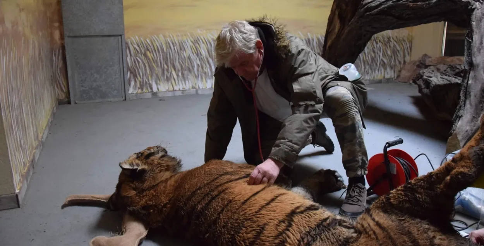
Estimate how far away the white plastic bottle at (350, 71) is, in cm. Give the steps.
Opposite edges: (345, 64), (355, 80)
Physical size ≈ 14.0 cm
Apparent size = sqrt((355 - 345)^2 + (80 - 64)^2) = 19 px
Focal length ≈ 390 px
Depth = focal length * physical size / apparent size = 390 * 14.0 / 19 = 287.4 cm
